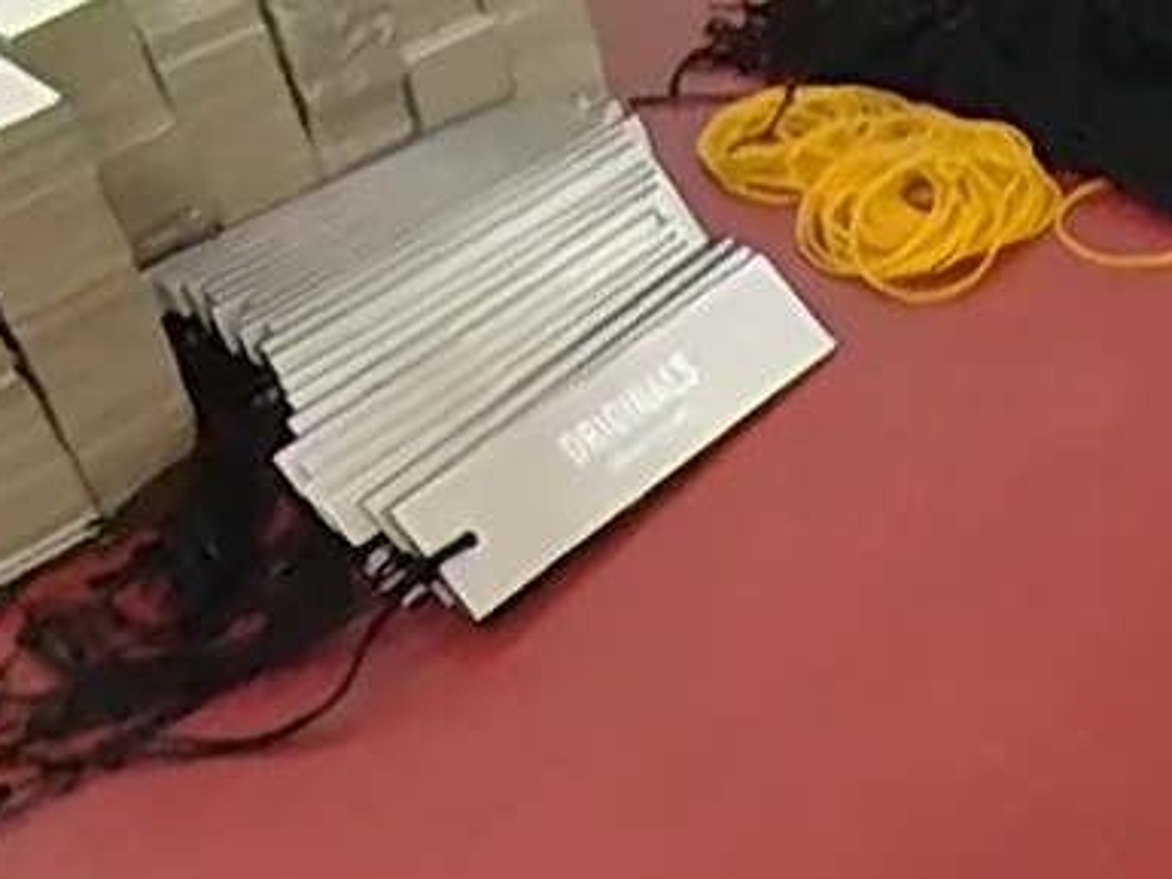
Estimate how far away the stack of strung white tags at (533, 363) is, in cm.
47.8
